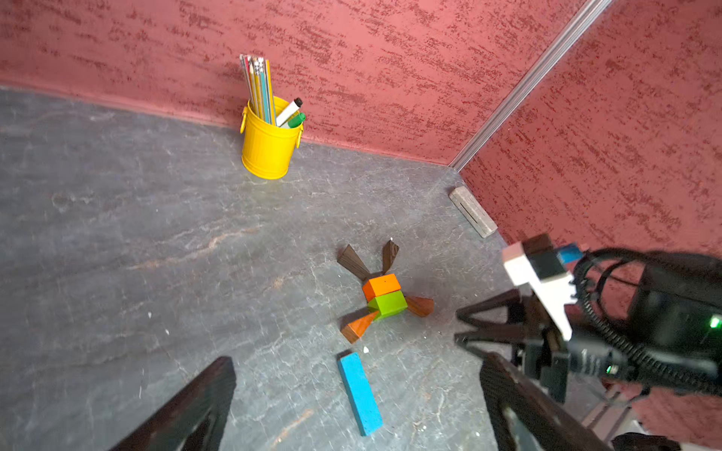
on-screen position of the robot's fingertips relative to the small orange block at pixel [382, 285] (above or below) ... below
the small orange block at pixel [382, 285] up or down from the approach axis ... down
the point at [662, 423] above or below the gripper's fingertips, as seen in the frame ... below
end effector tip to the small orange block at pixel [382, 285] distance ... 14.1 inches
